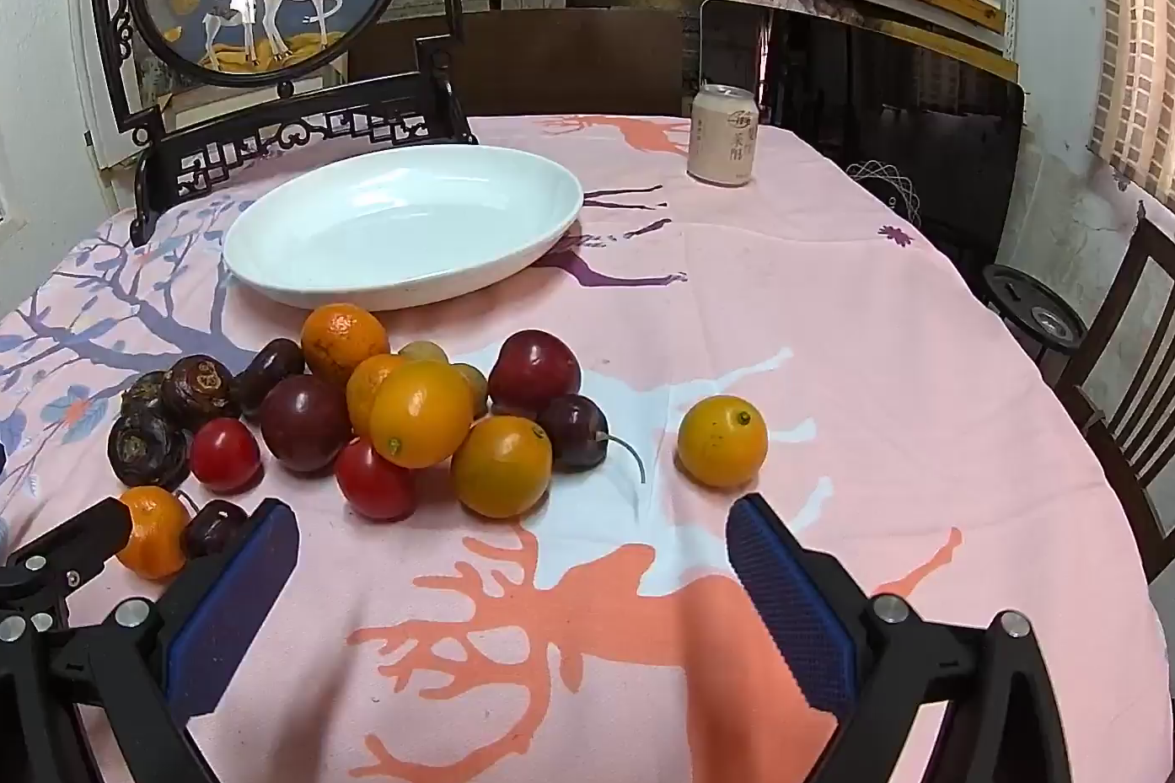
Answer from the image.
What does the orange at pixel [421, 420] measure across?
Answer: About 3.4 cm.
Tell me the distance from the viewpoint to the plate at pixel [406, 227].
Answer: About 38.3 cm.
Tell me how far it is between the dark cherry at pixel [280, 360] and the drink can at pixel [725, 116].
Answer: About 40.8 cm.
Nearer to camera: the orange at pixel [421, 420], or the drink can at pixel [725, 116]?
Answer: The orange.
